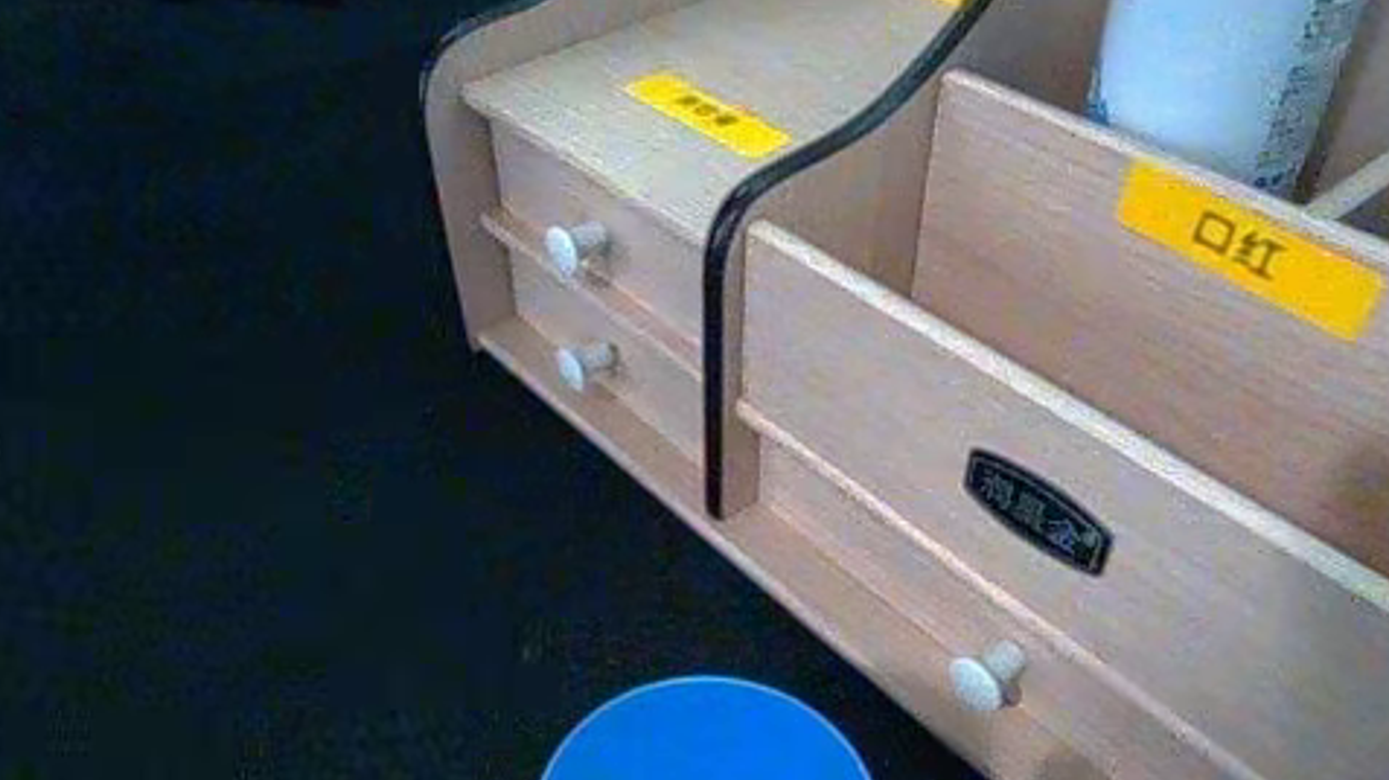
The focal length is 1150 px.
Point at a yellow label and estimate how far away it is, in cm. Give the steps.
Pixel: (1271, 260)
Edge pixels: (1124, 187), (1374, 312)
Apparent size = sqrt((1374 - 1124)^2 + (312 - 187)^2) = 280 px
Physical size: about 5.0 cm
Depth = focal length * physical size / apparent size = 1150 * 5.0 / 280 = 20.5 cm
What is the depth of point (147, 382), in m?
0.35
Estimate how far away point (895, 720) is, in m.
0.25
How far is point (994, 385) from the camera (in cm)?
19.6
